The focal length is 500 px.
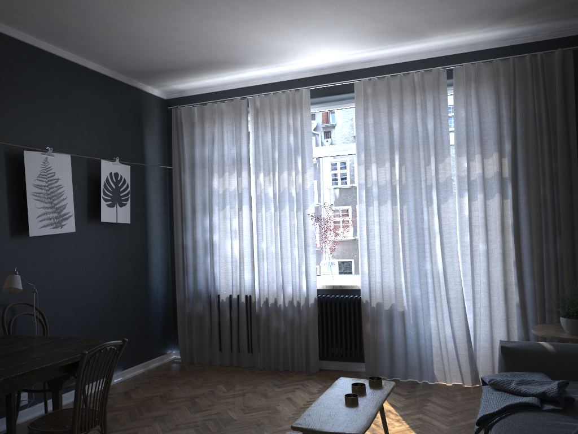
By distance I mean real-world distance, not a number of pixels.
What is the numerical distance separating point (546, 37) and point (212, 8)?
2.85 meters

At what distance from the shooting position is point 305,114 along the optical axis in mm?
4908

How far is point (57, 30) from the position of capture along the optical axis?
3912mm

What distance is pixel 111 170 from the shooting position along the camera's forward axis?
4691 millimetres

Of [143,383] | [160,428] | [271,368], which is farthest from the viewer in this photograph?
[271,368]

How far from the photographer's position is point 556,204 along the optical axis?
4131 mm

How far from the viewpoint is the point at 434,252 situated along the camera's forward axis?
4394 mm

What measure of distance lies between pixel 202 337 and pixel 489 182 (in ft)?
10.6

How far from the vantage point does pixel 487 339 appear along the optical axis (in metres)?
4.30

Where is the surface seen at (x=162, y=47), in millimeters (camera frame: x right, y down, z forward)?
(-1093, -1533, 4318)

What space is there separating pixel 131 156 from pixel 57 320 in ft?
5.95

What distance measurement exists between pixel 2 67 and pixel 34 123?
46cm

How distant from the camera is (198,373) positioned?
4974 millimetres

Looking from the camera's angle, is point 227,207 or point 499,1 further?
point 227,207

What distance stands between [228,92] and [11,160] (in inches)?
93.4

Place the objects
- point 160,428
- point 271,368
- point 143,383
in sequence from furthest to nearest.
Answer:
point 271,368
point 143,383
point 160,428

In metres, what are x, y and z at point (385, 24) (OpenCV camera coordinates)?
(0.78, -1.60, 4.01)

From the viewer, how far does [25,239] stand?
154 inches

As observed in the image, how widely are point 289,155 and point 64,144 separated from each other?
2038mm

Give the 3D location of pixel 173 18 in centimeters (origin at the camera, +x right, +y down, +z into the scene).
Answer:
(-87, -155, 376)

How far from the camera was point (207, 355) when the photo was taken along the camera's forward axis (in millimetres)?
5298

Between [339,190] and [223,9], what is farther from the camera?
[339,190]

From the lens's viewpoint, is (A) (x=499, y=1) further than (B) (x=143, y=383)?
No
